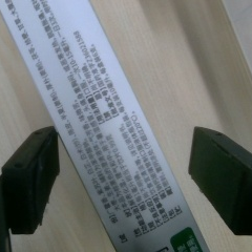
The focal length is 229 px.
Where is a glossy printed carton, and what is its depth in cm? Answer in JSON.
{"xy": [102, 121], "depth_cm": 7.2}
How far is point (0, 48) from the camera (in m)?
0.162
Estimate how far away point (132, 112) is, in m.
0.072
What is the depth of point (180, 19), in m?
0.168
